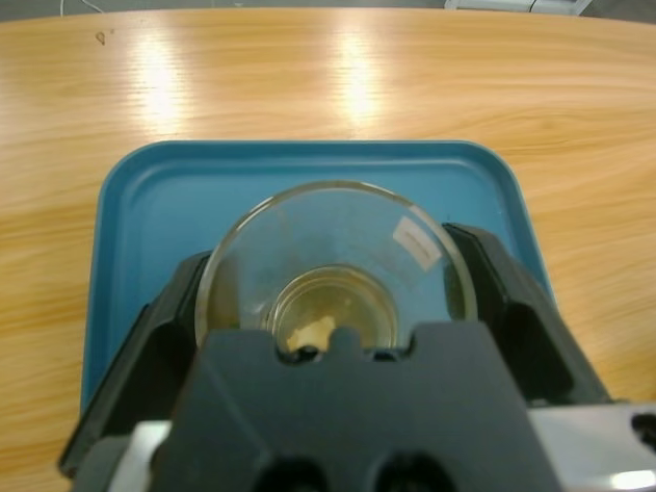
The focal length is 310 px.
### Along the viewing direction, how far away is pixel (458, 97)? Roughly is fine.
228 millimetres

### Along the viewing direction, how far away is pixel (627, 294)? Roughly is fine.
191 millimetres

### Along the viewing direction, how far away is pixel (273, 402)? Roughly is fine.
43 millimetres

### Along the viewing direction, how far away is pixel (308, 294)? Roughly is fine.
108 millimetres

